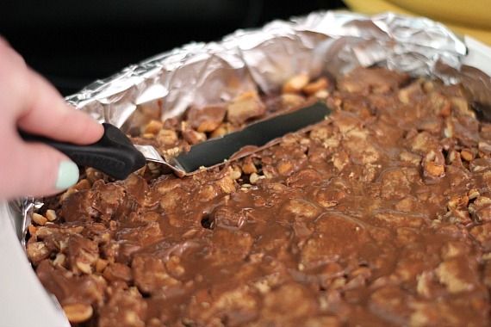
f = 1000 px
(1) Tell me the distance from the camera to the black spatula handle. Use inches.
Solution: I'd estimate 21.3in.
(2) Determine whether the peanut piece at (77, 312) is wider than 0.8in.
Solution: no
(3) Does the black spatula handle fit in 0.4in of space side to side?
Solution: no
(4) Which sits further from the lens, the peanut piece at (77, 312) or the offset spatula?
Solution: Probably the offset spatula.
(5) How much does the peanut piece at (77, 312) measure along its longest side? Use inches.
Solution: Estimated 0.6in.
